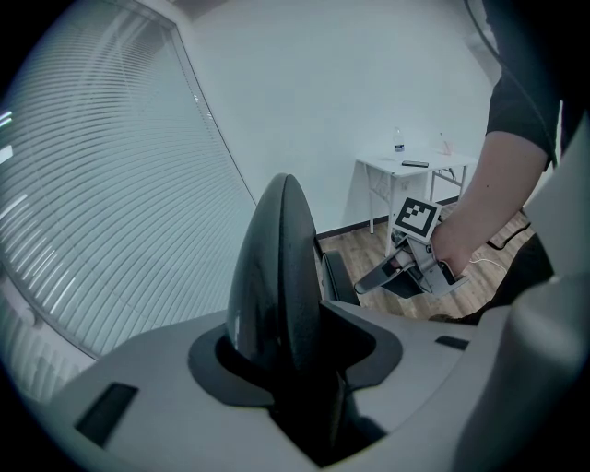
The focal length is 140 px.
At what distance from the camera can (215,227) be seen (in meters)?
0.588

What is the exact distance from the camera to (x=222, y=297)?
507 mm

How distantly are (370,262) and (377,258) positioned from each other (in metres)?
0.080

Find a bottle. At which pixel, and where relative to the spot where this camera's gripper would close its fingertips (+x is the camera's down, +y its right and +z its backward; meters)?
(397, 141), offset (-0.684, 0.677, -0.594)

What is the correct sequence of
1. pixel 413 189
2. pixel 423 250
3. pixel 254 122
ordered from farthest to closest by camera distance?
pixel 413 189 → pixel 254 122 → pixel 423 250

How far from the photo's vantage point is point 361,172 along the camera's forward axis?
114.5cm

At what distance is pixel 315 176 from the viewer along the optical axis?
117.6cm

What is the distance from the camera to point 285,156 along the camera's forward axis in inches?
42.20

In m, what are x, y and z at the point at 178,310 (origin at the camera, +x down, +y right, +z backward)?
(0.228, -0.355, -0.317)

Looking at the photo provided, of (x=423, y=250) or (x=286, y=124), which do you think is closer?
(x=423, y=250)

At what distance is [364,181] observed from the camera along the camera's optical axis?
1186 mm

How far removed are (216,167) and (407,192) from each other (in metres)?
1.744

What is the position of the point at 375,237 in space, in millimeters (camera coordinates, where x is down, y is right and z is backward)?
(22, 833, -1335)

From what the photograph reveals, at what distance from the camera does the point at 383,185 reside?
0.938 meters

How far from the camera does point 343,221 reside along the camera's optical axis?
4.727ft

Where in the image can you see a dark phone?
(417, 164)

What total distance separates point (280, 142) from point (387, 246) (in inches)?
48.83

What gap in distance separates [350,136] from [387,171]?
1.703ft

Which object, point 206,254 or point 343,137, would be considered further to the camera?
point 343,137
